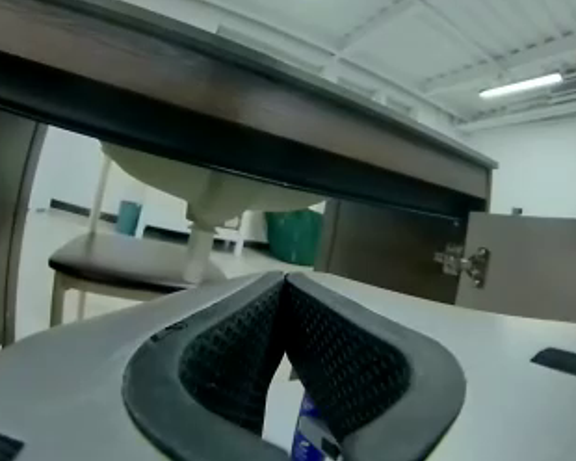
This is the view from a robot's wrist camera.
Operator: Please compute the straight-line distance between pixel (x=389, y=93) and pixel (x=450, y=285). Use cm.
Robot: 426
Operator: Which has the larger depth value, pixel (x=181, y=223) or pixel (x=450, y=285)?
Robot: pixel (x=181, y=223)
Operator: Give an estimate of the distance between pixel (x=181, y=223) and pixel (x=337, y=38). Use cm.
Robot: 299
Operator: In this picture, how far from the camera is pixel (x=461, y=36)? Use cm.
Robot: 238
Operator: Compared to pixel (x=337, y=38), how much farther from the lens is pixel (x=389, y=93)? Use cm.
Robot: 83
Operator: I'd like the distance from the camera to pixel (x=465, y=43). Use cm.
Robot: 259
